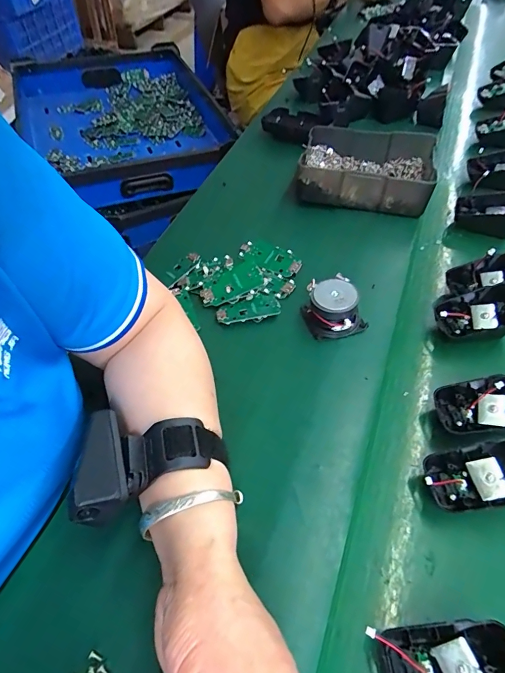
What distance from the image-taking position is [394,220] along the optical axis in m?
0.489

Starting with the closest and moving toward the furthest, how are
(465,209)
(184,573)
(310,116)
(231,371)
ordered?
(184,573) < (231,371) < (465,209) < (310,116)

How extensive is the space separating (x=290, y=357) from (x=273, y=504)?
0.137 metres

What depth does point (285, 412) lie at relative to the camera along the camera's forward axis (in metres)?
0.330

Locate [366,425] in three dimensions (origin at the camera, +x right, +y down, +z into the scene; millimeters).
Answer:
(93, 75, 317)

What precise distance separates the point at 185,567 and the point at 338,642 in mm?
123

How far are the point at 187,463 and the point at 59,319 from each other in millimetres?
120

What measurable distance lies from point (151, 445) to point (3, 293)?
0.121m

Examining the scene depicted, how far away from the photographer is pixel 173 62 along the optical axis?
1136mm

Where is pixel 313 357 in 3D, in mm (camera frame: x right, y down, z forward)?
(57, 22, 366)

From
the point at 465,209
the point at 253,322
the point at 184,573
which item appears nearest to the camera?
the point at 184,573

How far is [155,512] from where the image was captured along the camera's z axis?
0.215 m

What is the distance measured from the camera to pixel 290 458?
30.4 cm

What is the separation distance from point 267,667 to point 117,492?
0.375 feet

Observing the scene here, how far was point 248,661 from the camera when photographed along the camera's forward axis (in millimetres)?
164

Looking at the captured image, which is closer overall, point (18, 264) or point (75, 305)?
point (18, 264)

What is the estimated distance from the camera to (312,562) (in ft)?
0.828

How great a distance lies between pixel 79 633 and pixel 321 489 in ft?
0.628

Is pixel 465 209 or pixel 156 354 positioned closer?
pixel 156 354

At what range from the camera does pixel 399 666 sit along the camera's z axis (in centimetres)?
21.8

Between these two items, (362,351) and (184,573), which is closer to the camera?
(184,573)

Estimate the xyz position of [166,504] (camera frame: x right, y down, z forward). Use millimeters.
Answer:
(-50, 98, 216)

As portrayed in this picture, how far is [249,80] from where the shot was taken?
1178 mm
